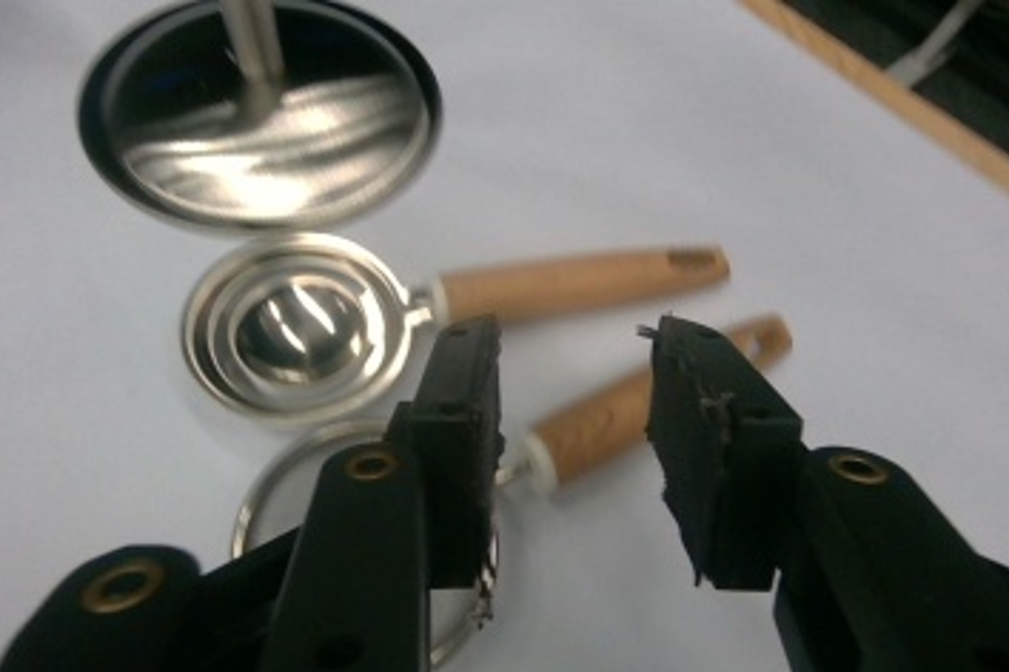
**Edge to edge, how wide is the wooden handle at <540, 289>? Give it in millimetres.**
18

